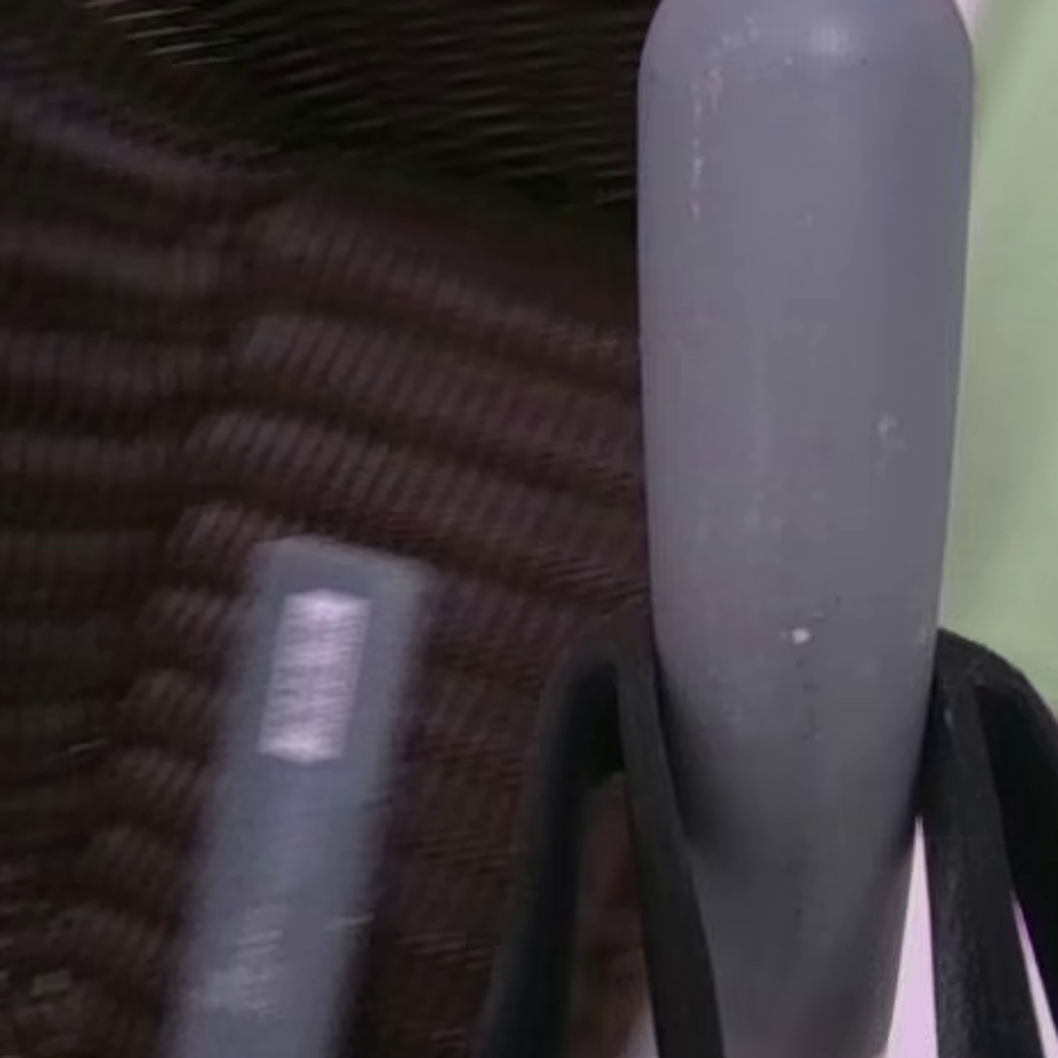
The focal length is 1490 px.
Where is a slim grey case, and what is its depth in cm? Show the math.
Position in the image: (285, 836)
Edge pixels: (197, 856), (372, 890)
Span in the image = sqrt((372 - 197)^2 + (890 - 856)^2) = 178 px
Real span: about 4.0 cm
Distance = focal length * real span / span in the image = 1490 * 4.0 / 178 = 33.5 cm
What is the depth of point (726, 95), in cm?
11.5
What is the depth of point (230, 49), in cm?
29.5
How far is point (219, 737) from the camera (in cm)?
34.9
